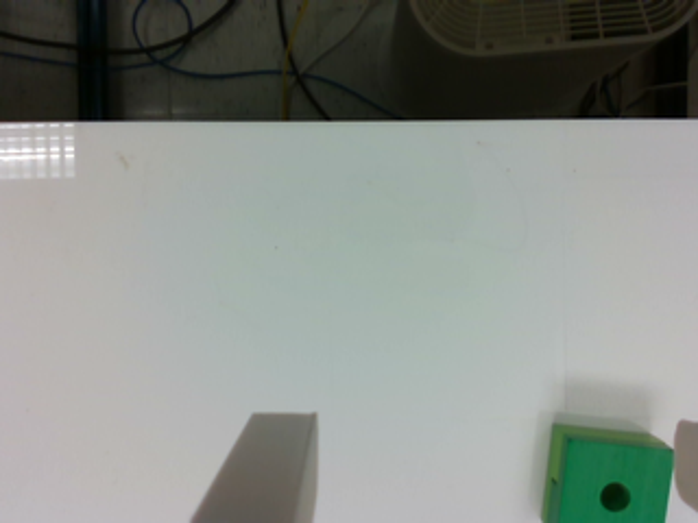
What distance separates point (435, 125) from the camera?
396 millimetres

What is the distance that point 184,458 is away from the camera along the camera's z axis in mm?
398

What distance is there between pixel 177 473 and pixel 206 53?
99.1cm

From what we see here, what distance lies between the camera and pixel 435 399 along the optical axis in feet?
1.302

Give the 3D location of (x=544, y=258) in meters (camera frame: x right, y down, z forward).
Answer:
(0.114, -0.001, 0.395)

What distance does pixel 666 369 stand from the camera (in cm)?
39.6

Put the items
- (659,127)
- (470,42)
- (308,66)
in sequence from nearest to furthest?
(659,127) < (470,42) < (308,66)

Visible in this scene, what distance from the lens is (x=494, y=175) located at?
39.5 cm

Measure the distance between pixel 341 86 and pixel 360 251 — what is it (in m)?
0.888

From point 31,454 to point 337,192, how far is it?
23.8 centimetres

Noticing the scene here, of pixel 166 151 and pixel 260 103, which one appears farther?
pixel 260 103

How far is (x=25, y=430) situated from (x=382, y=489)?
215 mm

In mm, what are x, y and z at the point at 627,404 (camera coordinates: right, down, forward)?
(162, 85, 396)

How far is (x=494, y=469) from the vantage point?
39.8 centimetres

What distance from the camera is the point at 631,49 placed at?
0.866 metres

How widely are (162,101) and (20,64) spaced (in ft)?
0.882

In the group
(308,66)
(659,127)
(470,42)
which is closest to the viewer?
(659,127)

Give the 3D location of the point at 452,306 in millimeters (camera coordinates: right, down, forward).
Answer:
(60, 27, 396)

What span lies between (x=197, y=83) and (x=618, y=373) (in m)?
1.028

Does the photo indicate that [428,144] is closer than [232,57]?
Yes

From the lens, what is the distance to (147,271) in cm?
39.7

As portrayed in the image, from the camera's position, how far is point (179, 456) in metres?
0.398
